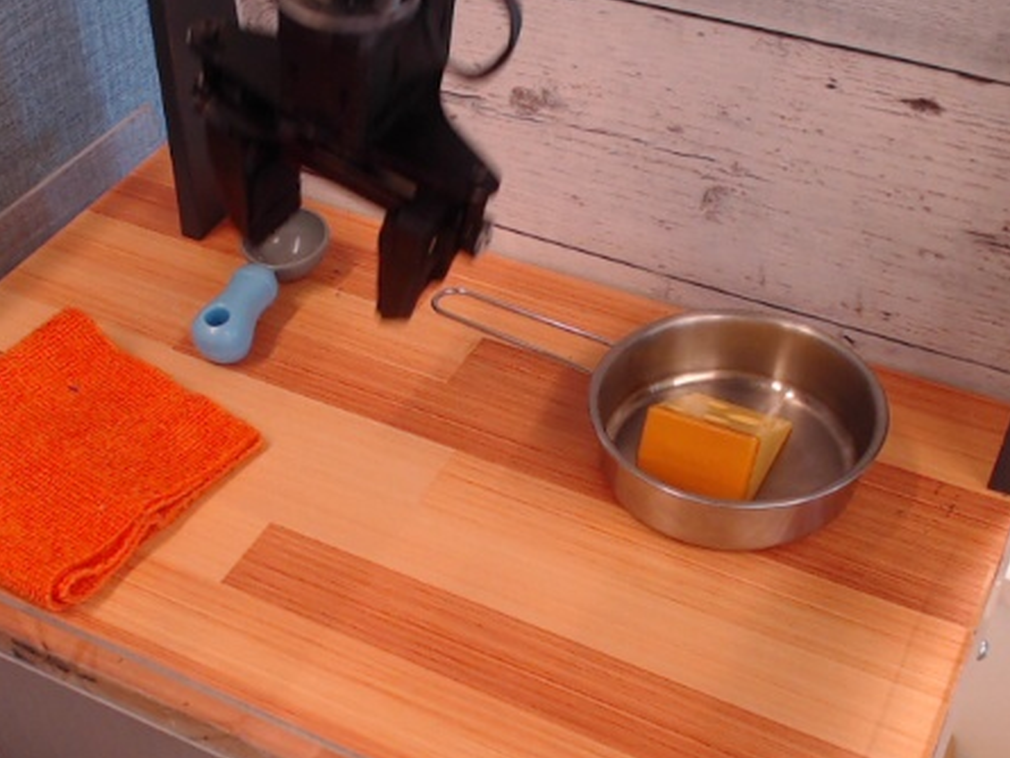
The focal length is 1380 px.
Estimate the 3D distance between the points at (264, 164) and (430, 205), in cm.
6.8
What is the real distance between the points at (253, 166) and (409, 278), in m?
0.062
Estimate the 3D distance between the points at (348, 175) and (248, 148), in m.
0.032
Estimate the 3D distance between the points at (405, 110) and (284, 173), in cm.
6.3
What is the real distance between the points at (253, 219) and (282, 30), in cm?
8.3
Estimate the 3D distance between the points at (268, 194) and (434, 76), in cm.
7.0
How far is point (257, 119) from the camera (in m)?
0.412
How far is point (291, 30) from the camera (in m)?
0.364
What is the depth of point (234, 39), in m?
0.403
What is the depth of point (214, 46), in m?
0.400
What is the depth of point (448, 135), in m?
0.390
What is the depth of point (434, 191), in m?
0.393
